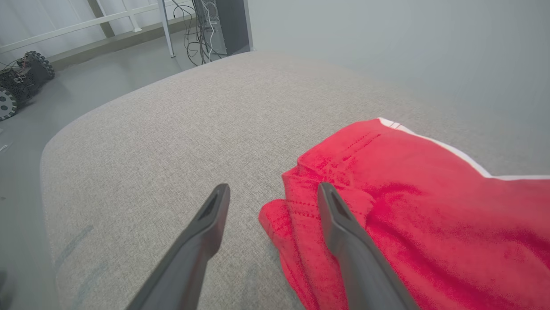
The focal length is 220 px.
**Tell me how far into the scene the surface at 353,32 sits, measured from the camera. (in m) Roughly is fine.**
0.61 m.

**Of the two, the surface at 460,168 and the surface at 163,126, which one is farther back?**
The surface at 163,126.

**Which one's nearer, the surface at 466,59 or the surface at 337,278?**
The surface at 337,278.

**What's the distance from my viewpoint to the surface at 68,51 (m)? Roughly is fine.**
1.50 m.

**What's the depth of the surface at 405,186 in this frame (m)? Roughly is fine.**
0.11 m.

